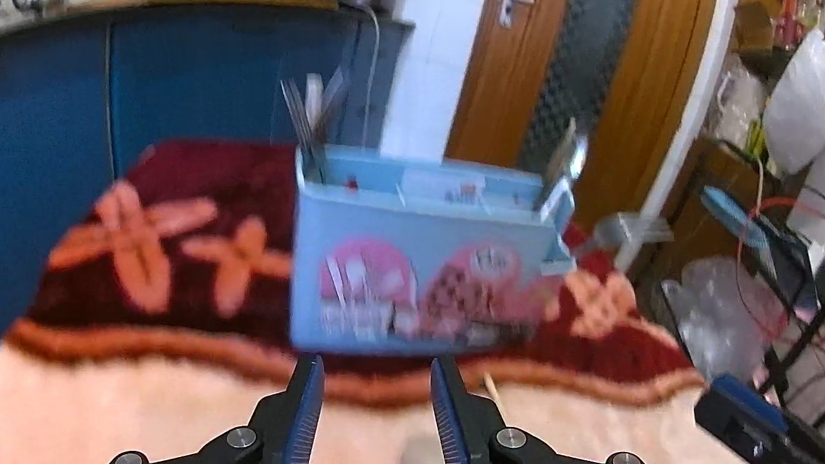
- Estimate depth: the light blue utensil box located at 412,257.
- Around 20.6 cm.
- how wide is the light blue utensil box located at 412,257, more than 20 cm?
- No
